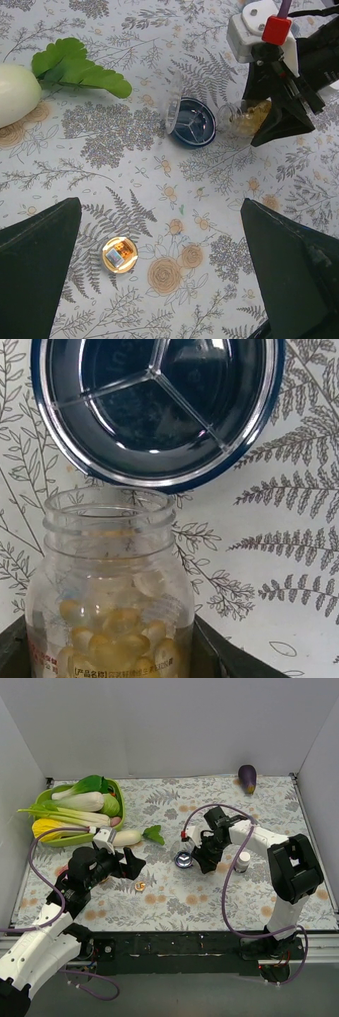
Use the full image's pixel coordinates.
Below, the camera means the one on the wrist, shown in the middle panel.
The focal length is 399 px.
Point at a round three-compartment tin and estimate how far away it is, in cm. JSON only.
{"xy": [157, 392], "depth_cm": 12.6}
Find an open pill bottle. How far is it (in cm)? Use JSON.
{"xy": [108, 665], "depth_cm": 10.1}
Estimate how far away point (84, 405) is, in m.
0.13
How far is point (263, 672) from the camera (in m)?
0.09
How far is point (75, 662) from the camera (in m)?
0.10
